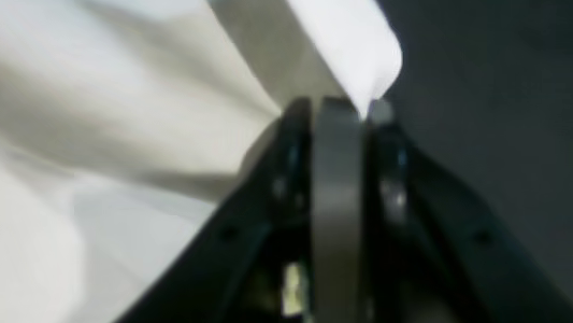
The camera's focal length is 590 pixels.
Q1. Please tell me the depth of pixel (454, 261) as seen from the camera. Give it in inches. Don't use digits.
A1. Three inches

Q2. If I'm looking through this camera, how far away is pixel (181, 316)? Give it in inches. Don't use digits.
A2. Three inches

Q3. If you stretched a string from pixel (26, 100) straight to pixel (109, 57), how long would it be? Give it in inches. Don't use digits.
A3. One inch

